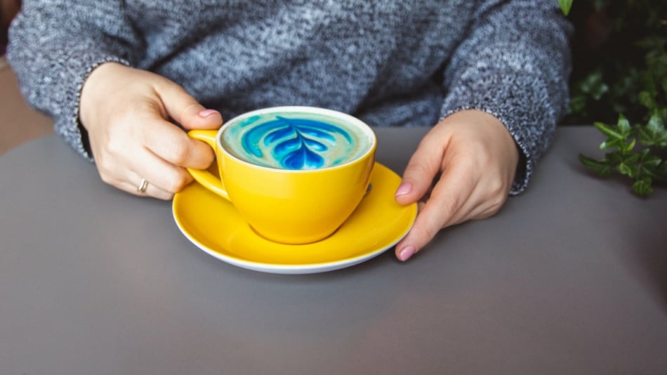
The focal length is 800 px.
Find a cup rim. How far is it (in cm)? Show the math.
Location: (301, 109)
Edge pixels: (215, 135), (377, 137)
Apparent span = sqrt((377 - 215)^2 + (137 - 135)^2) = 162 px
True span ≈ 10.9 cm
Distance from the camera = focal length * true span / apparent span = 800 * 10.9 / 162 = 53.8 cm
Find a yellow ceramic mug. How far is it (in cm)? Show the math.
Location: (291, 170)
Edge pixels: (189, 170), (369, 173)
Apparent span = sqrt((369 - 189)^2 + (173 - 170)^2) = 180 px
True span ≈ 11.4 cm
Distance from the camera = focal length * true span / apparent span = 800 * 11.4 / 180 = 50.7 cm
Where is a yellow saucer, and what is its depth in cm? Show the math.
Location: (288, 258)
Edge pixels: (182, 232), (410, 226)
Apparent span = sqrt((410 - 182)^2 + (232 - 226)^2) = 228 px
True span ≈ 14.9 cm
Distance from the camera = focal length * true span / apparent span = 800 * 14.9 / 228 = 52.3 cm
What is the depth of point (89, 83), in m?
0.623
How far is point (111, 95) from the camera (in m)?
0.597
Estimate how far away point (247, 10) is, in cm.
69.4
